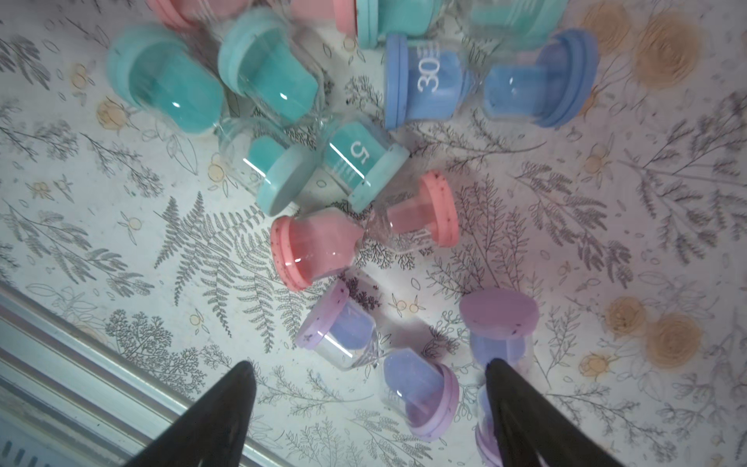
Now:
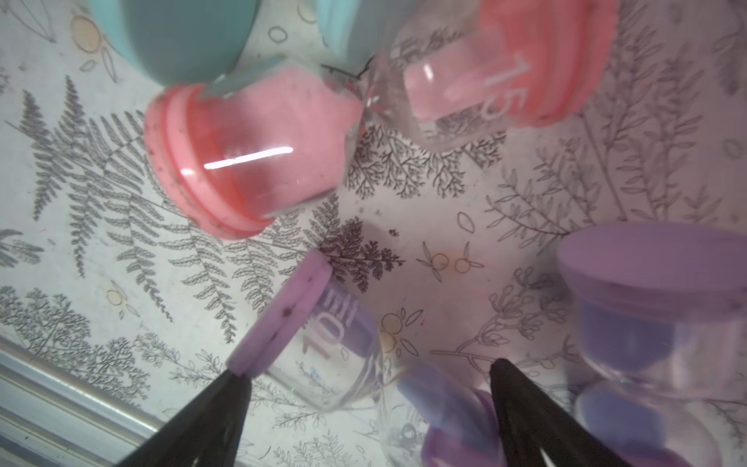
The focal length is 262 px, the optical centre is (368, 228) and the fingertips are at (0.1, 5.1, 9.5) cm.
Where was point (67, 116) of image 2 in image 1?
[193, 211]
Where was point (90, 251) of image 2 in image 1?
[185, 289]
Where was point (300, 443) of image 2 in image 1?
[306, 427]
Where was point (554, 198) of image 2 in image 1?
[461, 274]
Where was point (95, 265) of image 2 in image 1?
[186, 298]
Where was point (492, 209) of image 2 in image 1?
[429, 277]
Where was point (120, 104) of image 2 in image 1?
[227, 208]
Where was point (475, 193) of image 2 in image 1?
[420, 268]
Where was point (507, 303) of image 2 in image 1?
[439, 331]
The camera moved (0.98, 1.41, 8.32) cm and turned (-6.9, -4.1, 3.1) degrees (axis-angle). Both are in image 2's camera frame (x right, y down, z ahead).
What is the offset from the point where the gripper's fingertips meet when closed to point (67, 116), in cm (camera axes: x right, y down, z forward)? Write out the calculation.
Match in image 1: (193, 211)
Lens distortion: small
Without the rotation = (193, 211) rotated by (6.9, 4.1, -3.1) degrees = (215, 189)
Parallax in x = 215 − 67 = 148 px
Pixels from centre = 215 − 368 = -153 px
Depth = (focal length × move right − pixels from centre × move ahead) / parallax = (262 × 0.98 − (-153) × 8.32) / 148 = (256.76 − (-1272.96)) / 148 = 1529.72 / 148 = 10.3 cm
Right of the camera ≈ -11.9 cm
Down from the camera ≈ -4.1 cm
From the fingertips = (right, down, depth) − fingertips = (-11.9, -4.1, 10.3) − (0.1, 5.1, 9.5) = (-12.0, -9.2, 0.8) cm
Would the fingertips close on that exact spot? no
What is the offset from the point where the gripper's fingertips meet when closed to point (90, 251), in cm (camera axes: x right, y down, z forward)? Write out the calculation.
Match in image 1: (185, 289)
Lens distortion: small
Without the rotation = (185, 289) rotated by (6.9, 4.1, -3.1) degrees = (218, 263)
Parallax in x = 218 − 90 = 128 px
Pixels from centre = 218 − 368 = -150 px
Depth = (focal length × move right − pixels from centre × move ahead) / parallax = (262 × 0.98 − (-150) × 8.32) / 128 = (256.76 − (-1248)) / 128 = 1504.76 / 128 = 11.8 cm
Right of the camera = (x − centre x) × depth / focal length = (90 − 368) × 11.8 / 262 = -12.5 cm
Down from the camera = (y − centre y) × depth / focal length = (251 − 228) × 11.8 / 262 = 1.0 cm
From the fingertips = (right, down, depth) − fingertips = (-12.5, 1.0, 11.8) − (0.1, 5.1, 9.5) = (-12.6, -4.1, 2.3) cm
Would the fingertips close on that exact spot? no
